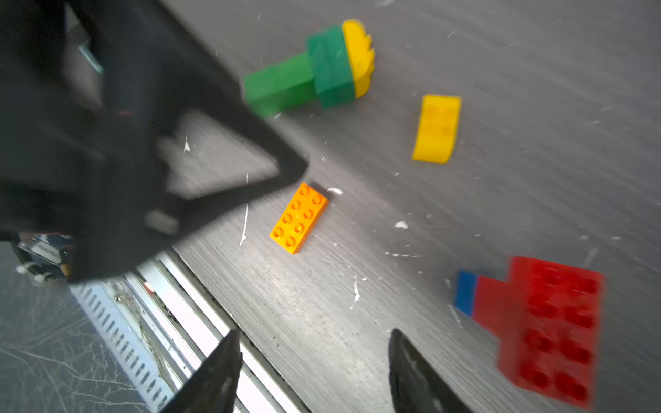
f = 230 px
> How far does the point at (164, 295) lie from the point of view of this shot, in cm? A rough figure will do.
28 centimeters
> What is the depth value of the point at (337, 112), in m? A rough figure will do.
0.26 meters
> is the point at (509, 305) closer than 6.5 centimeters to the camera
No
